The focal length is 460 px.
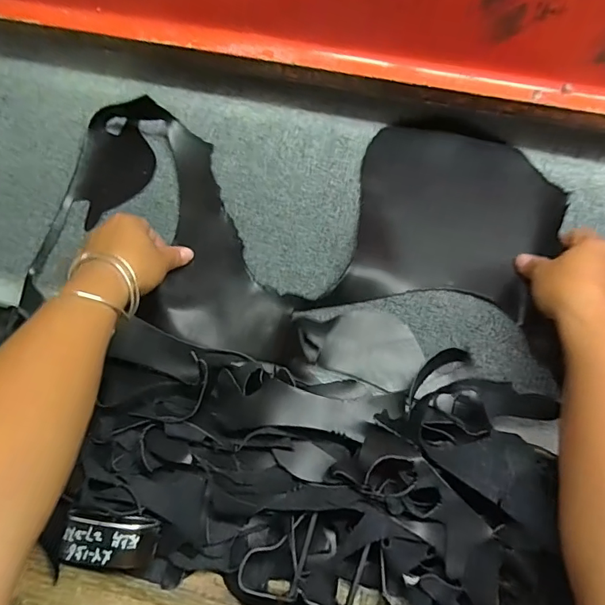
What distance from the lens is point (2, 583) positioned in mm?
248

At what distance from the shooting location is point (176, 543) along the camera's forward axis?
395 millimetres

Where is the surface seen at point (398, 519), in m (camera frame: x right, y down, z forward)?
(0.079, 0.178, 0.378)

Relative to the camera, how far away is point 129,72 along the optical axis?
0.59 metres

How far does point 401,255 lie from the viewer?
1.559ft

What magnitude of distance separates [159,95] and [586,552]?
63.4 centimetres

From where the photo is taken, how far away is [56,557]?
382 millimetres

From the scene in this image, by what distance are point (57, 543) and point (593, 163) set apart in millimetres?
648

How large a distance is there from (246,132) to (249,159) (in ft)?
0.13

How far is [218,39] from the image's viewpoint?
50.5 centimetres

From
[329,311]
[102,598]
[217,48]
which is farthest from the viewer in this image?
[217,48]

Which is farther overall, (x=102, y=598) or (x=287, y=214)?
(x=287, y=214)

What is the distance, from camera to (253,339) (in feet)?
1.47

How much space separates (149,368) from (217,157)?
253 millimetres

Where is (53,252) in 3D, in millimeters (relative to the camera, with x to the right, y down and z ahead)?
(-268, -54, 496)

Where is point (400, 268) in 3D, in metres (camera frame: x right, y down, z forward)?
(0.100, -0.034, 0.471)

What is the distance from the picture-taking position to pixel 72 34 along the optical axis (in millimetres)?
555

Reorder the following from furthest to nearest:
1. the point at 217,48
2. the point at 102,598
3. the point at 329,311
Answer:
the point at 217,48, the point at 329,311, the point at 102,598

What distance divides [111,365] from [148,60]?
1.231ft

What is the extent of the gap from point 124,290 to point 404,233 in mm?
280

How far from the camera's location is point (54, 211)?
51.7cm

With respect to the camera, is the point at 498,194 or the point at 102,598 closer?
the point at 102,598

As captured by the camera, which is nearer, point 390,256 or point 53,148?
point 390,256
